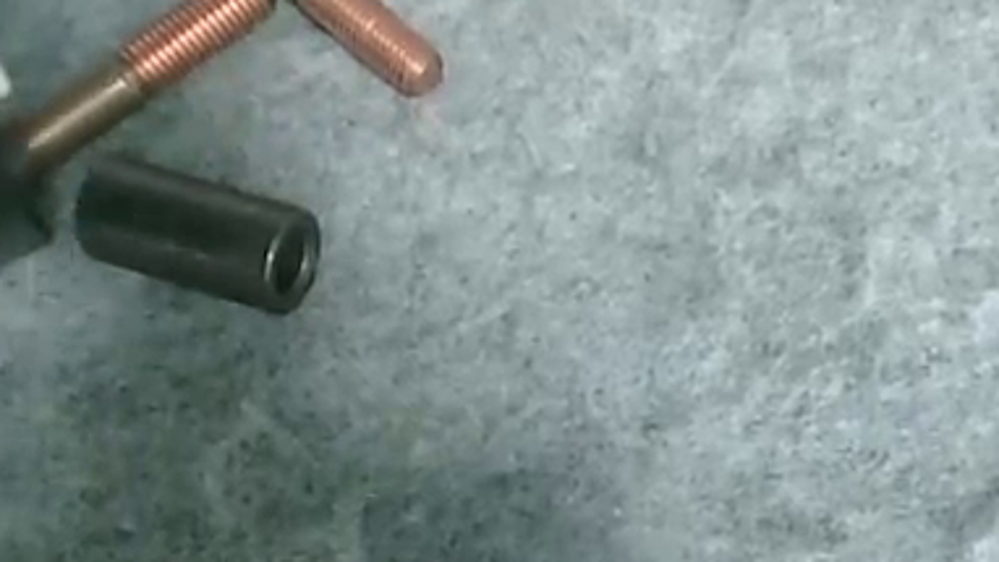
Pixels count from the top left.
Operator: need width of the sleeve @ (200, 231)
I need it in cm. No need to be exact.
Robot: About 2 cm across.
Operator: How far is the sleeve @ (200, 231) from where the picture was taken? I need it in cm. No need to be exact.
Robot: The camera is 19 cm from the sleeve @ (200, 231).
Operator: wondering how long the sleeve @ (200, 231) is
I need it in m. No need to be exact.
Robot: That's around 0.04 m.
